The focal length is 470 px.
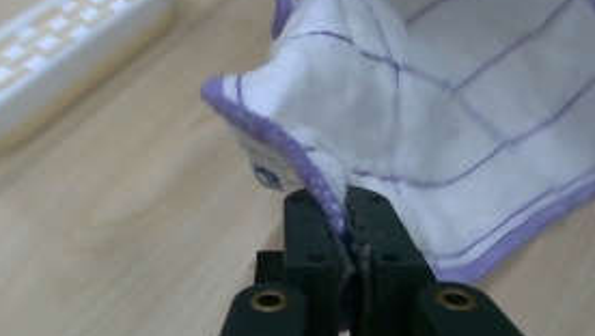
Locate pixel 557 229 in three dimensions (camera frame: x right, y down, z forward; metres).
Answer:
(0.113, 0.027, 0.201)

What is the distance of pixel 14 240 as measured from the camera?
0.641 feet

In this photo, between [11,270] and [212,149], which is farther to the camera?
[212,149]

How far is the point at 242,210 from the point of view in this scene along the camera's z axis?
20.6 centimetres

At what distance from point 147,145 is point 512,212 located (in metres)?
0.172

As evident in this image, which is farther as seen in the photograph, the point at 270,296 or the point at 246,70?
the point at 246,70

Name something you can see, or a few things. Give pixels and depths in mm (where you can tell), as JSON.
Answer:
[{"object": "rack", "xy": [22, 63], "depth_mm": 251}, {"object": "cloth", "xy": [488, 95]}]

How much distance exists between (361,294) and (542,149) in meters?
0.180

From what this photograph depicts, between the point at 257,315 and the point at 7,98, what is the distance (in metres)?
0.205

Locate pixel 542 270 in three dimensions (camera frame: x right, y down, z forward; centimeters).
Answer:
(10.0, 4.2, 18.8)

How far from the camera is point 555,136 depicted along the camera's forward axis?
227 mm

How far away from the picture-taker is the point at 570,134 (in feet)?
0.747

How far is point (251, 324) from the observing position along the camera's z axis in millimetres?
62

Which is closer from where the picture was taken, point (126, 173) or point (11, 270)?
point (11, 270)

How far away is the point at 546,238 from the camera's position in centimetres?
19.8

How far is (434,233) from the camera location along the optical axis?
0.630 feet

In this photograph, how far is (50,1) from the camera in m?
0.285

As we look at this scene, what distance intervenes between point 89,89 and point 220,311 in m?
0.149
